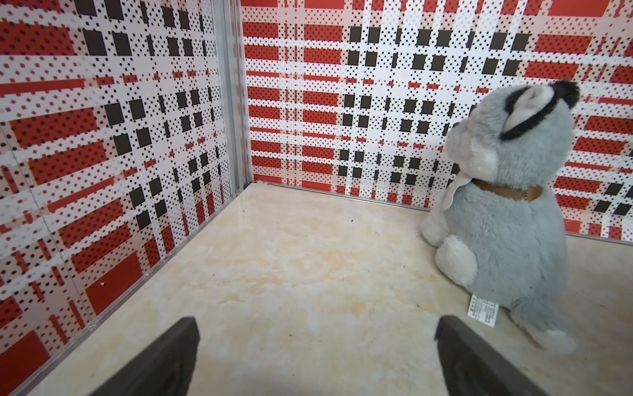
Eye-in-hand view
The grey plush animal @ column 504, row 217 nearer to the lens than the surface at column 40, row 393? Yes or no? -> no
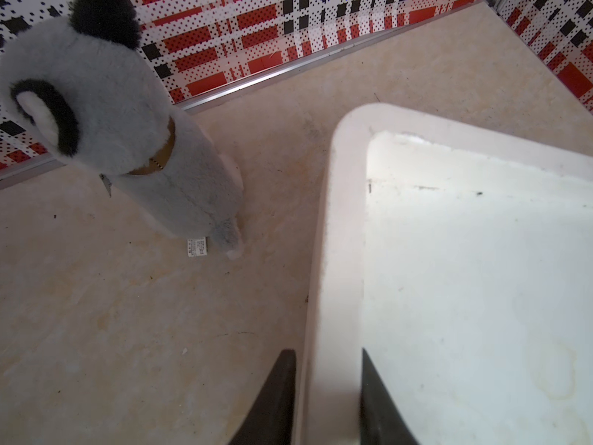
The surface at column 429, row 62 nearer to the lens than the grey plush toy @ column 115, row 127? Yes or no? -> no
